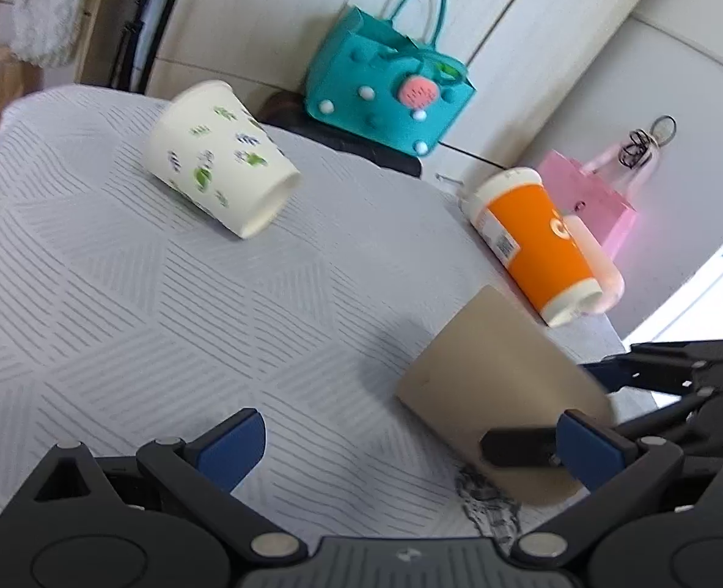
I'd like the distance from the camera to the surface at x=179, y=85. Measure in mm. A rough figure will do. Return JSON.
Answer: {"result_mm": 836}
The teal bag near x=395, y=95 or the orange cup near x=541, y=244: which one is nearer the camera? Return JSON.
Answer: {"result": "orange cup"}
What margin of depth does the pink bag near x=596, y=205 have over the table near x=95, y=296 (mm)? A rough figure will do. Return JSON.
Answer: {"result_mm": 747}
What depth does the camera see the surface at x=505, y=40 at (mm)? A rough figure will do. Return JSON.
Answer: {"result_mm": 957}
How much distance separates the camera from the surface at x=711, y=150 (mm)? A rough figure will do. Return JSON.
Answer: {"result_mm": 752}
